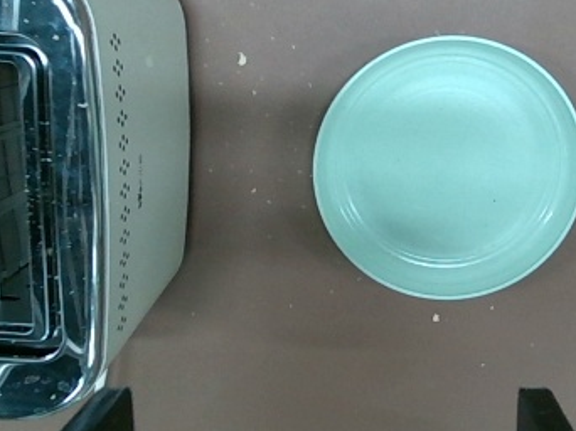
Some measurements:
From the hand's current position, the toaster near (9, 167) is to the left.
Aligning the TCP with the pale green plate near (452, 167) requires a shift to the right.
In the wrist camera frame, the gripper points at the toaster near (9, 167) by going up.
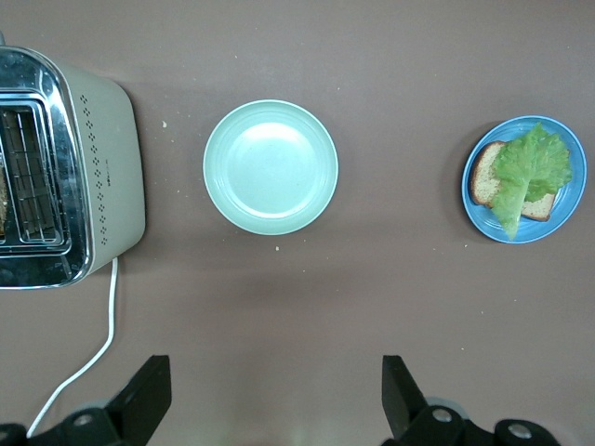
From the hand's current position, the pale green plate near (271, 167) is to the left.
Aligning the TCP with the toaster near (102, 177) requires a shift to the left.
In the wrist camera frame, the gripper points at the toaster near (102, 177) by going up.
